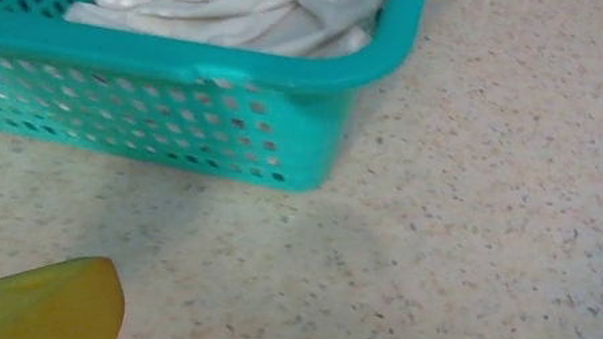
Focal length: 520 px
* **the teal basket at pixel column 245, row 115 offset left or right of the jaws:** 50 mm to the left
* **the teal basket depth from viewpoint:** 195 mm
